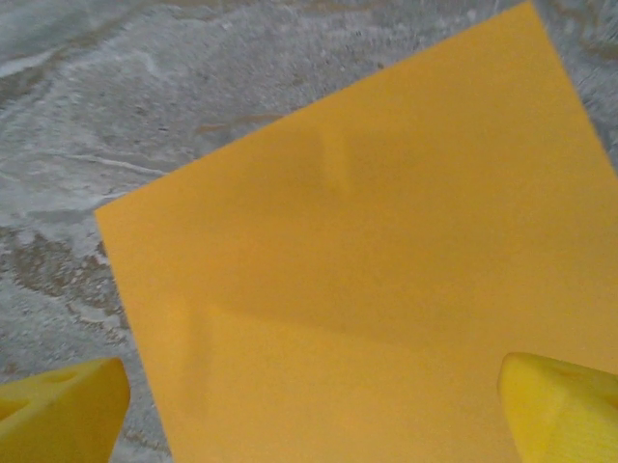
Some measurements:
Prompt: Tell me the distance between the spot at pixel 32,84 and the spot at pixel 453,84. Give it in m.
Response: 0.194 meters

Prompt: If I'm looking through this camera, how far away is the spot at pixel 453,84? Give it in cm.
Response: 13.9 centimeters

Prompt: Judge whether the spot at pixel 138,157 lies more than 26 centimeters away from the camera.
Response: no

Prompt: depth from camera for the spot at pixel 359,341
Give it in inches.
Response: 5.6 inches

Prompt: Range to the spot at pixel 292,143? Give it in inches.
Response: 6.0 inches

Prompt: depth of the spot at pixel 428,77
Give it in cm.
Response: 14.1 centimeters

